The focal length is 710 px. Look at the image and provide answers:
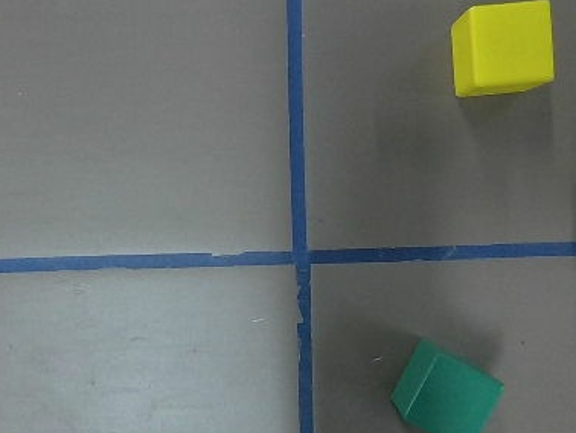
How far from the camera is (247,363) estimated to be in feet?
1.633

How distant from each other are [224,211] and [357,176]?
96 millimetres

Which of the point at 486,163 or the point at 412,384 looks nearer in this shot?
the point at 412,384

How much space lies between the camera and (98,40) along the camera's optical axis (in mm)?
488

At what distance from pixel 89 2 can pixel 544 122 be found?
324mm

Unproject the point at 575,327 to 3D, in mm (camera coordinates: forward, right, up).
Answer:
(504, 201, -78)

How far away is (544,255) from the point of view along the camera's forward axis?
0.502m

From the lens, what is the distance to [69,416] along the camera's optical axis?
495mm

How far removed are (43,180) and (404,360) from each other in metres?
0.284

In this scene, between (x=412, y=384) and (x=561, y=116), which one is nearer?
(x=412, y=384)

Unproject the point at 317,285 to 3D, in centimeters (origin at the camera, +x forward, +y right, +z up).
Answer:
(49.8, 2.1, -4.9)

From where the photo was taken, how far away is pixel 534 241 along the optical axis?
0.502 m

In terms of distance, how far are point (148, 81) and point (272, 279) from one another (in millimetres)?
162

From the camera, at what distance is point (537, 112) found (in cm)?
49.9

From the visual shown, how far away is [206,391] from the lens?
0.498 meters

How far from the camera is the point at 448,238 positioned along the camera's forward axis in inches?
19.68

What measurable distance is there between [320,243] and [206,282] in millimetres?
85

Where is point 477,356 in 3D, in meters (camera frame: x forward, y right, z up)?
(0.503, 0.134, -0.099)

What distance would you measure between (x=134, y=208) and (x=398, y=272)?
19.0cm

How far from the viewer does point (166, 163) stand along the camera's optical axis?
1.615 feet
